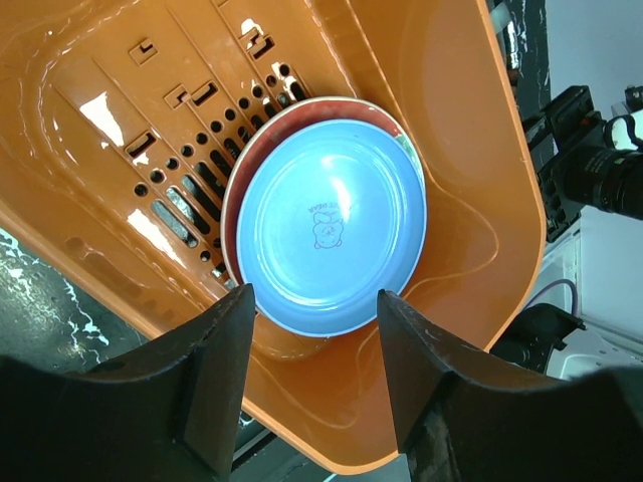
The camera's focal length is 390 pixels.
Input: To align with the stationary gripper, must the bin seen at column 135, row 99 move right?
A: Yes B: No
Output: A
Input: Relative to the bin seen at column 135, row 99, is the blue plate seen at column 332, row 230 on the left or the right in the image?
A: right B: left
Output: A
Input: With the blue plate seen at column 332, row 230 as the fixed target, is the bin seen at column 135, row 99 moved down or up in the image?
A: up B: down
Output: B
